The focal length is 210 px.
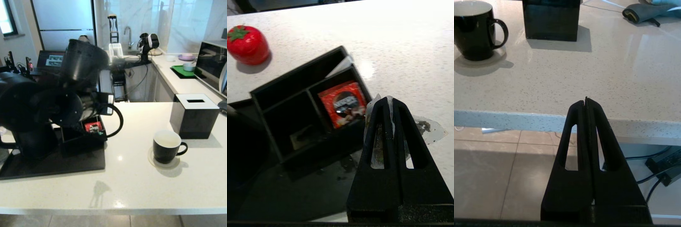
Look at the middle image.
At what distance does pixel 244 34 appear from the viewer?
0.436m

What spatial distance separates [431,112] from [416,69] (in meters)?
0.103

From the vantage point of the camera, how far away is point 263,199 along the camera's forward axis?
1.195 feet

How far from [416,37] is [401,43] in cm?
4.1

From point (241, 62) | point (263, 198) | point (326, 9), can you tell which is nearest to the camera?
point (263, 198)

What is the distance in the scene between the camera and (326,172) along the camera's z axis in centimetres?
36.2

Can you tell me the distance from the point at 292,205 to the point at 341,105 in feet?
0.605

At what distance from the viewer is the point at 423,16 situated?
0.464 m

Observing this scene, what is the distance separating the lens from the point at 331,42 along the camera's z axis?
0.478 metres

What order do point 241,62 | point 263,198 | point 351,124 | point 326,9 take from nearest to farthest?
1. point 351,124
2. point 263,198
3. point 241,62
4. point 326,9

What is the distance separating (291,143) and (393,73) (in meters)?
0.243

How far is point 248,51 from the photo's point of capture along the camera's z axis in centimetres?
43.9

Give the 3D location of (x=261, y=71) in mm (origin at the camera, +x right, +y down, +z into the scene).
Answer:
(-167, -91, 475)

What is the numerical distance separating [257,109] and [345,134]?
13.9 cm

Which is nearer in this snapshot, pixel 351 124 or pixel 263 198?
pixel 351 124

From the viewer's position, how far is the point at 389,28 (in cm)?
46.6

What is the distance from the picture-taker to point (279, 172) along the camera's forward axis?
37.7 cm

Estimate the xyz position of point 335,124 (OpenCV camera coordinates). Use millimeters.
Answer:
(-7, 19, 348)

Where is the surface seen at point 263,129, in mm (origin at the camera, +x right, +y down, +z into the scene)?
(-136, 28, 391)

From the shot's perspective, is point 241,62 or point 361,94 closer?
point 361,94

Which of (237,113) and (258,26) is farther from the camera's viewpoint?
(258,26)

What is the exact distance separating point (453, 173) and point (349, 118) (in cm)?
20.2

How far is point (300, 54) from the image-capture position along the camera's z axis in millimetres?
476
